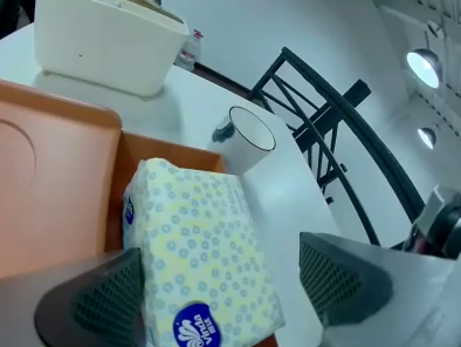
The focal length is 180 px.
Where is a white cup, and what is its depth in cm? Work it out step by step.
Pixel: (241, 138)
Endpoints: (223, 120), (258, 161)
Apparent span = sqrt((258 - 223)^2 + (161 - 120)^2) = 54 px
Real span ≈ 6.4 cm
Depth = focal length * real span / apparent span = 180 * 6.4 / 54 = 21.3 cm
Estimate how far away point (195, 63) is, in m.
2.166
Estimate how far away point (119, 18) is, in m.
0.160
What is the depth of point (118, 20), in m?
0.162
